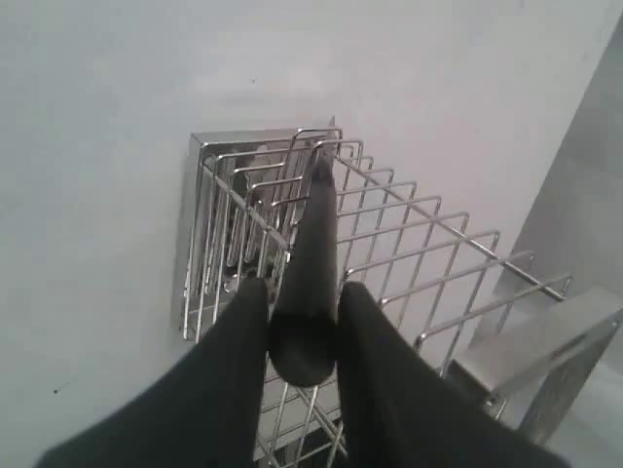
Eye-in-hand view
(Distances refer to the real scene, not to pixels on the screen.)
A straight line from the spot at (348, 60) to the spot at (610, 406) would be 60.0 cm long.
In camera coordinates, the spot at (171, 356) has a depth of 34.8 cm.
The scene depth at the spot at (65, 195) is 25.4 cm.
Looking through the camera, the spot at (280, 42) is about 28.4 cm away.
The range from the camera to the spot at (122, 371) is 32.9 cm.
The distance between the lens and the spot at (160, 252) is 30.2 cm.
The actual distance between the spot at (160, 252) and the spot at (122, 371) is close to 9.4 cm.
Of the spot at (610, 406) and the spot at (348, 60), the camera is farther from the spot at (610, 406).
